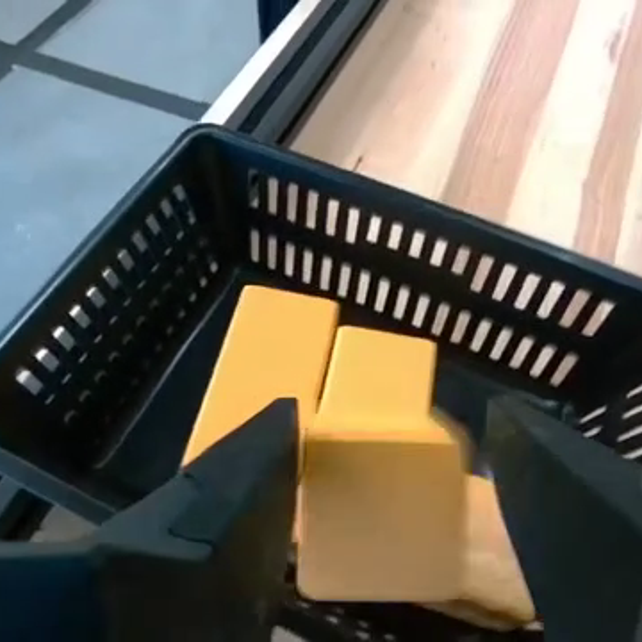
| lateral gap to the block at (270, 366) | left: 31 mm |
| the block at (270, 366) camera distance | 155 mm |
